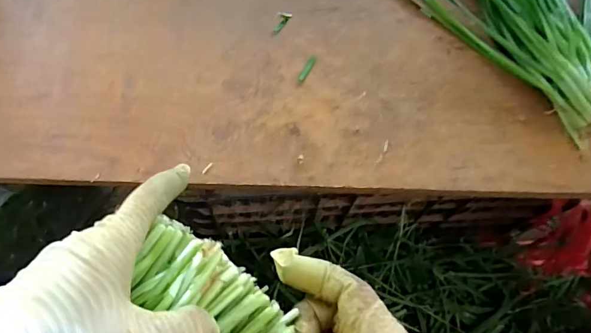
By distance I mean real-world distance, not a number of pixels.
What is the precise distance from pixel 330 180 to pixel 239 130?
0.324ft

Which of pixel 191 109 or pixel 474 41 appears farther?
pixel 474 41

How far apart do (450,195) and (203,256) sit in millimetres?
345

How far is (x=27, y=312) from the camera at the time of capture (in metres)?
0.158

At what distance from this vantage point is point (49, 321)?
0.513ft

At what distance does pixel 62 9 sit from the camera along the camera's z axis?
0.470m

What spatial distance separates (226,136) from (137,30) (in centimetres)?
16.9

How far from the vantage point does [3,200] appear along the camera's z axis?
471 millimetres

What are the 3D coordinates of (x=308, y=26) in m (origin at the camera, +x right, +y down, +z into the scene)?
(0.011, -0.149, 0.472)

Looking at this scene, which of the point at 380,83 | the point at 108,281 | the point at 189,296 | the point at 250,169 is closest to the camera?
the point at 108,281

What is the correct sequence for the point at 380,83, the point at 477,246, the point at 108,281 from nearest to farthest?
the point at 108,281
the point at 380,83
the point at 477,246

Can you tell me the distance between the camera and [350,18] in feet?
1.580

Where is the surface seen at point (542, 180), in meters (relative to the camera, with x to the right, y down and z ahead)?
(0.218, 0.012, 0.419)

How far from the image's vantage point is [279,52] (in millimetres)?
456

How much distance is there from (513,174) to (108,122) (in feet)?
1.257

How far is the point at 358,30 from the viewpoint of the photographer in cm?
47.6

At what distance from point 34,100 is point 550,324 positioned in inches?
28.13

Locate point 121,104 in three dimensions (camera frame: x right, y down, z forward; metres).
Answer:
(-0.177, -0.062, 0.427)

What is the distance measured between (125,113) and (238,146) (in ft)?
0.400

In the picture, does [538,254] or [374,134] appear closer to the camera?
[374,134]

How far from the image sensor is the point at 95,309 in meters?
0.165

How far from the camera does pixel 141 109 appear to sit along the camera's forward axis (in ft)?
1.399

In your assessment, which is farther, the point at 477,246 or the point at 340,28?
the point at 477,246
